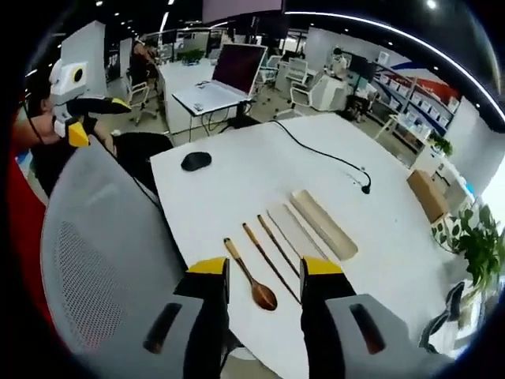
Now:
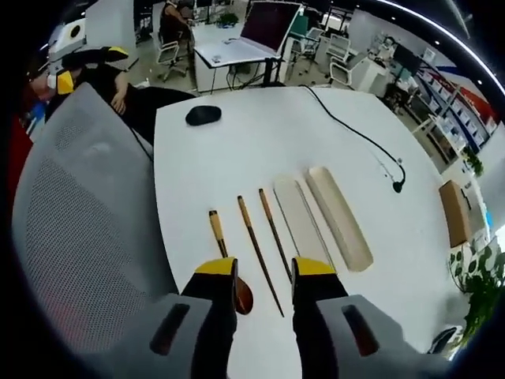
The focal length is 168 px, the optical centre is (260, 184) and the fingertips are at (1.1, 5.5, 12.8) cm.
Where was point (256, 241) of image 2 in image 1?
[266, 254]
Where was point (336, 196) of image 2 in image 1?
[317, 209]
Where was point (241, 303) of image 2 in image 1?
[268, 301]
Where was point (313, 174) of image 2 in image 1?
[296, 196]
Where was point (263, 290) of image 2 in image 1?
[282, 290]
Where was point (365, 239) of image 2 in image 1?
[347, 235]
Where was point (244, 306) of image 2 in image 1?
[272, 304]
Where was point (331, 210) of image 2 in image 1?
[315, 220]
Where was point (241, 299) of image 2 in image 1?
[267, 299]
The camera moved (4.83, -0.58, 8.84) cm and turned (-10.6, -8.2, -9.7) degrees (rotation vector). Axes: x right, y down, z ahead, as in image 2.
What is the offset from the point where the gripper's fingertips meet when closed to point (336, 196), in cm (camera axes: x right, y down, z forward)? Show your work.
Same point in image 1: (317, 209)
Lens distortion: small
Without the rotation = (317, 209) rotated by (10.6, 8.2, 9.7) degrees = (341, 190)
Parallax in y = 190 − 196 = -6 px, too small to triangulate
Depth by eye ≈ 32.7 cm
Right of the camera ≈ 15.9 cm
Down from the camera ≈ 2.4 cm
Offset = (right, down, depth) − fingertips = (15.9, 2.4, 32.7) − (1.1, 5.5, 12.8) = (14.8, -3.1, 19.9) cm
Between the fingers? no
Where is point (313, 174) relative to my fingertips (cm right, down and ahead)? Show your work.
Same point in image 1: (296, 196)
Lens distortion: small
Without the rotation = (296, 196) rotated by (10.6, 8.2, 9.7) degrees = (322, 173)
Parallax in x = 322 − 313 = 9 px, too small to triangulate
Depth by eye ≈ 35.3 cm
Right of the camera ≈ 11.5 cm
Down from the camera ≈ -2.3 cm
Offset = (right, down, depth) − fingertips = (11.5, -2.3, 35.3) − (1.1, 5.5, 12.8) = (10.4, -7.8, 22.5) cm
Between the fingers? no
